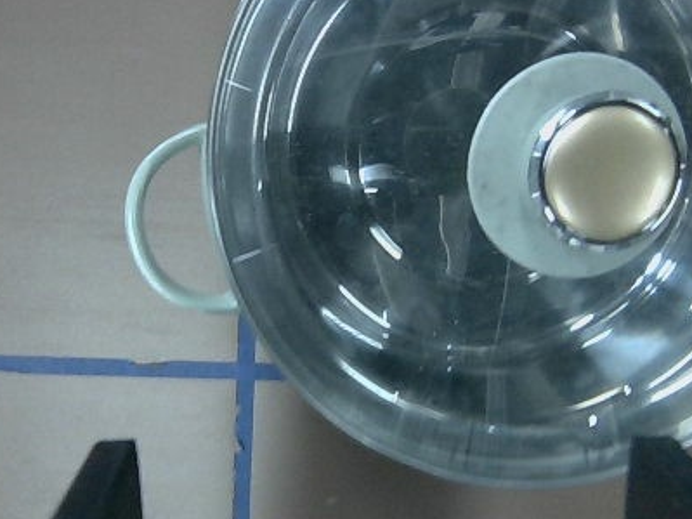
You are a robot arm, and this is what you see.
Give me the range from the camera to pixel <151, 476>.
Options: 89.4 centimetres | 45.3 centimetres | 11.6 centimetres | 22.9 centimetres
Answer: 45.3 centimetres
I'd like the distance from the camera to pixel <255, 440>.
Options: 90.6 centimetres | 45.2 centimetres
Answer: 45.2 centimetres
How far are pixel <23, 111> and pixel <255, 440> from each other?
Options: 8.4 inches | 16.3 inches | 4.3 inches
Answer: 8.4 inches
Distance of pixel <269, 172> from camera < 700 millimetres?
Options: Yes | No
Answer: Yes
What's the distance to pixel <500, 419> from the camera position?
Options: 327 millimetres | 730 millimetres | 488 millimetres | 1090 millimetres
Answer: 327 millimetres
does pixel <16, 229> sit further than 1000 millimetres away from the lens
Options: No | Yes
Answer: No
